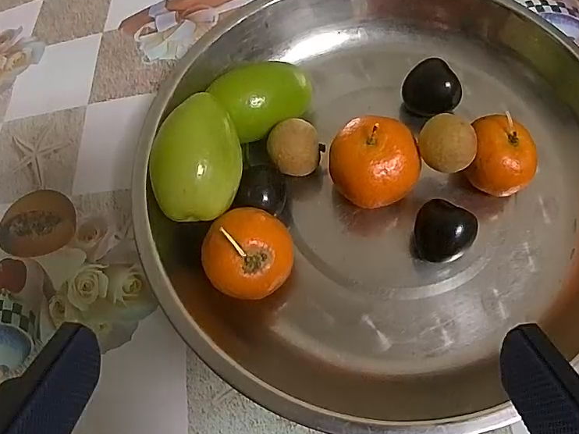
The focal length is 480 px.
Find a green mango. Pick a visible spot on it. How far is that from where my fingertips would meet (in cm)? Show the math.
Where the fingertips would meet: pixel (300, 322), depth ≈ 12.9 cm
Green mango: pixel (197, 156), depth ≈ 18.6 cm
Forward = object depth - fingertip depth = 18.6 - 12.9 = 5.7 cm
Right of the fingertips ≈ -4.0 cm
Down from the fingertips ≈ -5.0 cm
Distance = √(forward² + right² + down²) = √(5.7² + (-4.0)² + (-5.0)²) = 8.6 cm
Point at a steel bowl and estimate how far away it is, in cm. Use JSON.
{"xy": [374, 343], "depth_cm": 19.0}
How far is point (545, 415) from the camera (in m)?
0.078
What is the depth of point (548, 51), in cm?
22.1
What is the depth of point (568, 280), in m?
0.189
